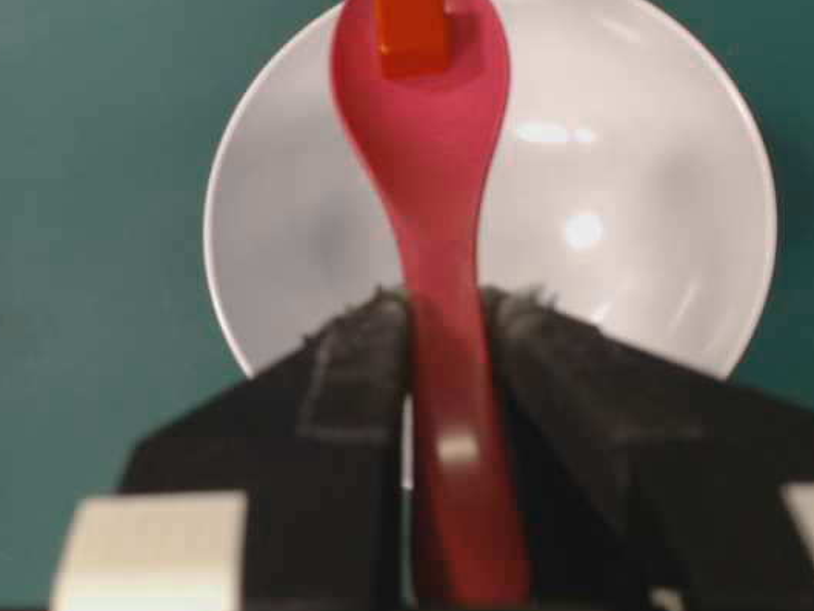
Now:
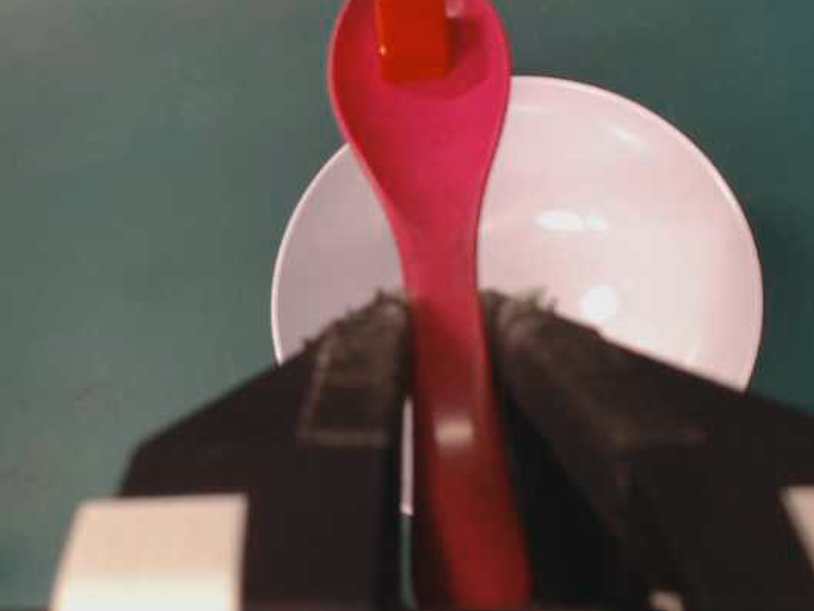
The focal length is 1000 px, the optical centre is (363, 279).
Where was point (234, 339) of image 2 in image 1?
[169, 257]
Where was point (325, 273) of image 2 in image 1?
[270, 185]
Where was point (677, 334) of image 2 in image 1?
[673, 269]
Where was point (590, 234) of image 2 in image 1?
[577, 150]
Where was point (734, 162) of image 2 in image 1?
[744, 73]
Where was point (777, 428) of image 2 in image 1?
on the gripper
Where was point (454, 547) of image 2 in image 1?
moved
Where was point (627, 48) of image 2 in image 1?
out of view
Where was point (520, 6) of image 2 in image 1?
out of view
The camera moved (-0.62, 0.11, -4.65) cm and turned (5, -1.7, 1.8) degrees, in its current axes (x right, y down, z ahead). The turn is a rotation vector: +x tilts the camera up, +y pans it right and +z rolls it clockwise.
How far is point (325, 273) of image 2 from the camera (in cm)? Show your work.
Same point in image 1: (270, 185)
Lens distortion: small
Corrected for the turn = (270, 185) rotated by (-5, 1.7, -1.8) degrees = (299, 275)
Shift in x = 299 − 325 = -26 px
Pixels from centre = 299 − 363 = -64 px
Depth = (focal length × move right − pixels from centre × move ahead) / shift = (1000 × (-0.62) − (-64) × (-4.65)) / (-26) = (-620 − 297.6) / (-26) = -917.6 / (-26) = 35.3 cm
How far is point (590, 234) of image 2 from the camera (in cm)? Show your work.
Same point in image 1: (577, 150)
Lens distortion: small
Corrected for the turn = (577, 150) rotated by (-5, 1.7, -1.8) degrees = (604, 230)
Shift in x = 604 − 590 = 14 px
Pixels from centre = 604 − 363 = 241 px
Depth = (focal length × move right − pixels from centre × move ahead) / shift = (1000 × (-0.62) − 241 × (-4.65)) / 14 = (-620 − (-1120.65)) / 14 = 500.65 / 14 = 35.8 cm
